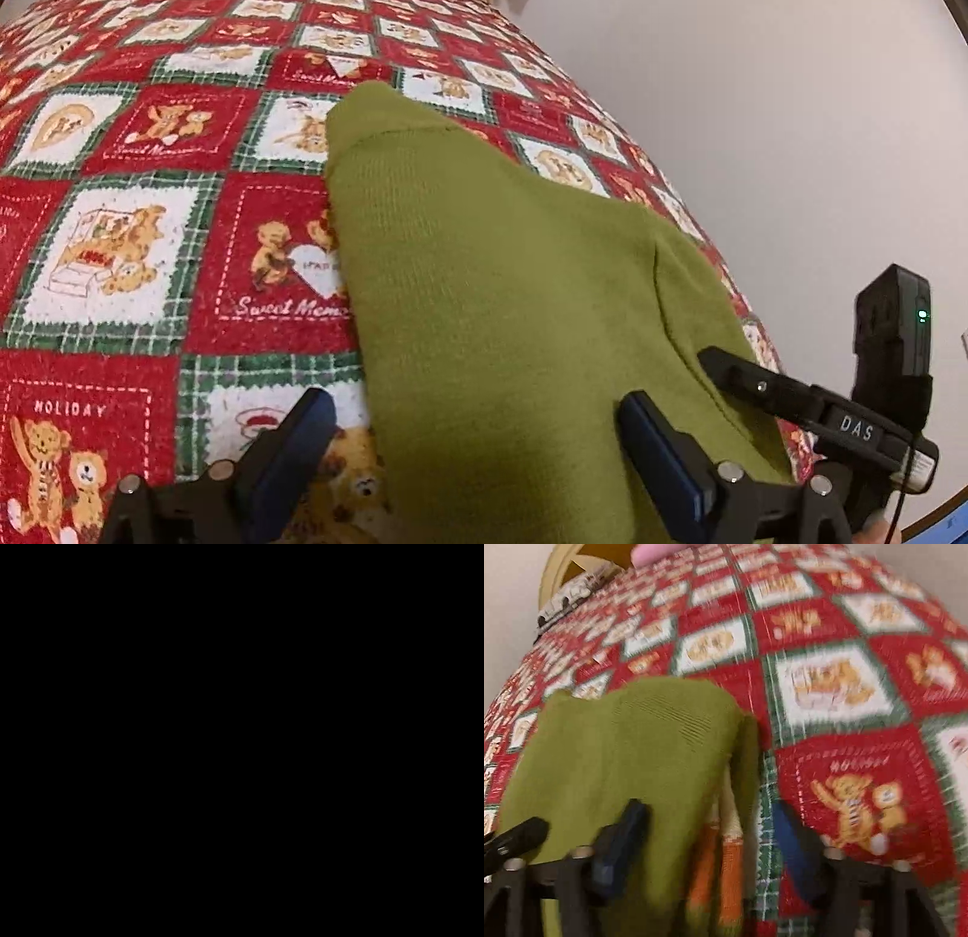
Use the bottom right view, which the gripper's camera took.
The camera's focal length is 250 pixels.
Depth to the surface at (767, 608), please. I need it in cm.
About 24.8 cm
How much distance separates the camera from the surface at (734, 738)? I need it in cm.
About 11.6 cm
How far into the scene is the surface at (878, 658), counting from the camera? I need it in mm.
About 158 mm
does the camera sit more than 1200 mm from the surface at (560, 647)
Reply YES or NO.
NO
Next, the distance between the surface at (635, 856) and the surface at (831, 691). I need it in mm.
About 151 mm
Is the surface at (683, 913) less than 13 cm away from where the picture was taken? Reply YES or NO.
YES
